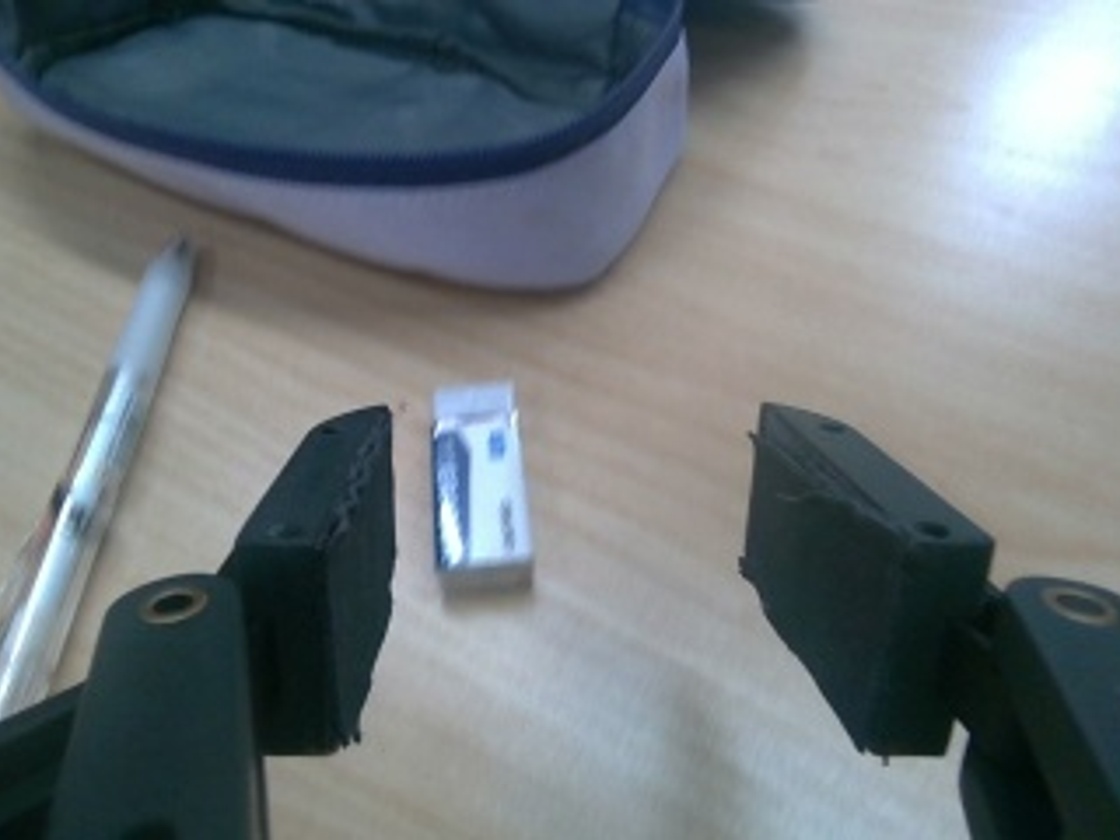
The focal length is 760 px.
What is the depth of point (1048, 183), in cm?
21.3
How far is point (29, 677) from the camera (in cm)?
13.1
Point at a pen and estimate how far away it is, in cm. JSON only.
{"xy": [96, 491], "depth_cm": 15.5}
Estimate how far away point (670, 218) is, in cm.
21.3
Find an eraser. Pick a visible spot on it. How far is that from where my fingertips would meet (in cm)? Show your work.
Where the fingertips would meet: pixel (569, 463), depth ≈ 11.2 cm
Eraser: pixel (484, 495), depth ≈ 14.6 cm
Forward = object depth − fingertip depth = 14.6 − 11.2 = 3.4 cm
Right of the fingertips ≈ -1.4 cm
Down from the fingertips ≈ 0.8 cm
Straight-line distance = √(forward² + right² + down²) = √(3.4² + (-1.4)² + 0.8²) = 3.8 cm
